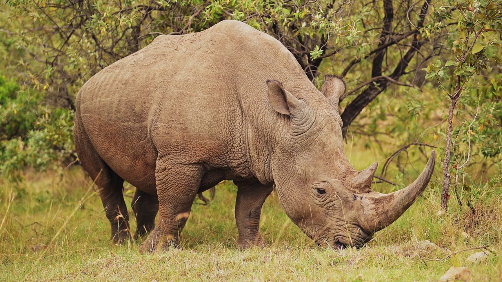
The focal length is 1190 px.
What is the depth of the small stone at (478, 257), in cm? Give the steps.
Edge pixels: (467, 261), (489, 251)
Real size ~ 17.3 cm
Size in pixels = sqrt((489 - 467)**2 + (261 - 251)**2) = 24 px
Distance from the camera = focal length * real size / size in pixels = 1190 * 17.3 / 24 = 857.8 cm
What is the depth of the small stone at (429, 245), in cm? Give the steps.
Edge pixels: (419, 247), (437, 246)
Real size ~ 14.6 cm
Size in pixels = sqrt((437 - 419)**2 + (247 - 246)**2) = 18 px
Distance from the camera = focal length * real size / size in pixels = 1190 * 14.6 / 18 = 965.2 cm
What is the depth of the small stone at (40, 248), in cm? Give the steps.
Edge pixels: (31, 249), (47, 246)
Real size ~ 18.0 cm
Size in pixels = sqrt((47 - 31)**2 + (249 - 246)**2) = 16 px
Distance from the camera = focal length * real size / size in pixels = 1190 * 18.0 / 16 = 1338.8 cm
